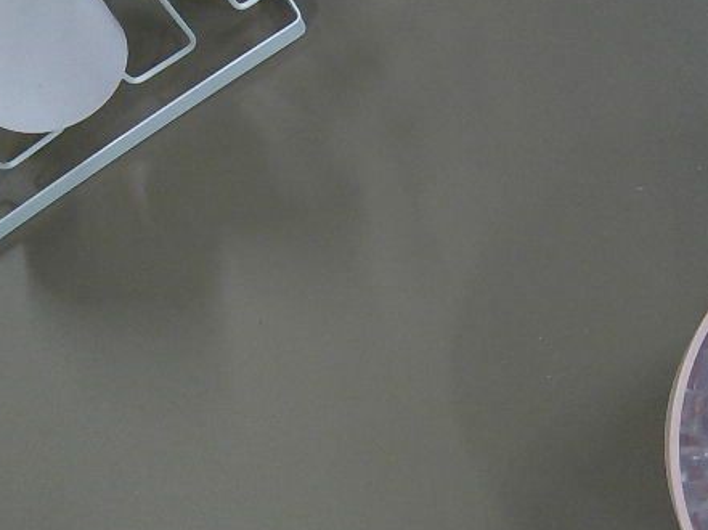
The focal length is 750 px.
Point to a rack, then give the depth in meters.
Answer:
(146, 126), 0.429 meters

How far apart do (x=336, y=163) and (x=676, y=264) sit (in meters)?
0.19

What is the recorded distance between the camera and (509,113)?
0.41 m

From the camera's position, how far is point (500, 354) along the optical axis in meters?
0.38

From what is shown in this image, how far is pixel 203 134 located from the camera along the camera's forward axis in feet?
1.41

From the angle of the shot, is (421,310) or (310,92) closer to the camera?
(421,310)

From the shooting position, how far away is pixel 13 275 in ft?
1.42

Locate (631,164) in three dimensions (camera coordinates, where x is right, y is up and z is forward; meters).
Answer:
(0.146, 0.053, 0.392)

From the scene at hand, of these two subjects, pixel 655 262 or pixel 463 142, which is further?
pixel 463 142

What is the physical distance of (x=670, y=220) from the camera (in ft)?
1.26

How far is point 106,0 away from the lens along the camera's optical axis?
1.484 feet

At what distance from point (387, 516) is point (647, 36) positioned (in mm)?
290

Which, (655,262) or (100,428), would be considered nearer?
(655,262)

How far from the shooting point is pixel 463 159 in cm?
40.6

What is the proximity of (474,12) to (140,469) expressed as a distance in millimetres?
309

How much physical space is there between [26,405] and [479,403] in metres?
0.25

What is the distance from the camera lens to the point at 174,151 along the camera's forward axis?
431mm

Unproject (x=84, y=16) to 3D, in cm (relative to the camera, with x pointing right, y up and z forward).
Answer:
(-11.2, 10.3, 32.3)
